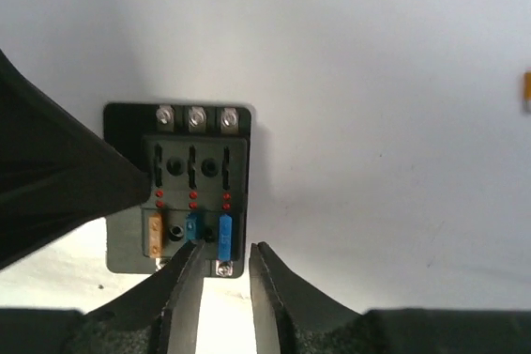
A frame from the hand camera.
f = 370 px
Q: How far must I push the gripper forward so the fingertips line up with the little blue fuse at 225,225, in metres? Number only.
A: 0.015
